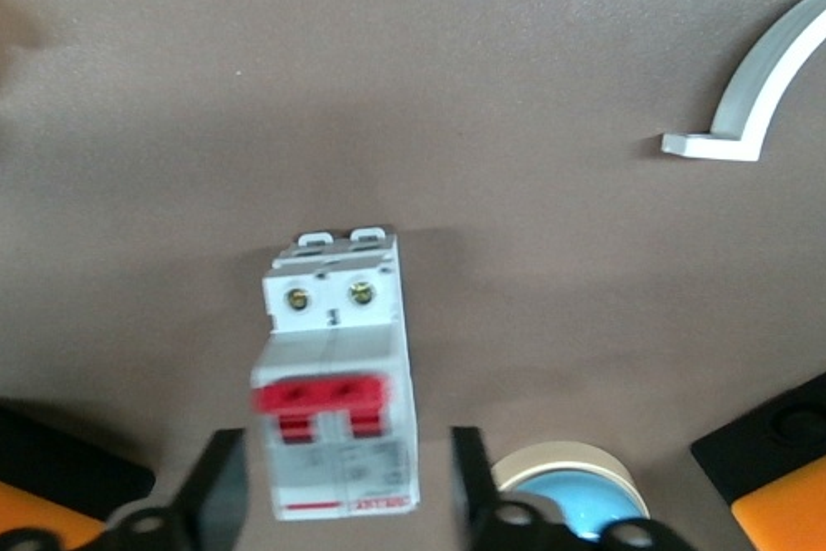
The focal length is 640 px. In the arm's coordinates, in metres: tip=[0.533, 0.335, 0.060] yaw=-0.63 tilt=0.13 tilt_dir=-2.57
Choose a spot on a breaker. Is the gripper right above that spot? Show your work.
Breaker: pixel (335, 380)
Where the gripper would land: (346, 458)
Error right in the image: about -0.002 m
Error up in the image: about 0.022 m
Image right, in the arm's axes = (cos(yaw), sin(yaw)) = (cos(-0.63), sin(-0.63)) = (0.808, -0.589)
Image up, in the arm's axes = (-sin(yaw), cos(yaw)) = (0.589, 0.808)
Move = error right * image right + error up * image up = -0.002 * (0.808, -0.589) + 0.022 * (0.589, 0.808) = (0.011, 0.019) m
New position = tip + move = (0.533, 0.335) + (0.011, 0.019) = (0.544, 0.354) m
Length of the move = sqrt(0.011^2 + 0.019^2) = 0.022 m
Lined up (within 0.02 m)? 0.022 >= 0.02, so no
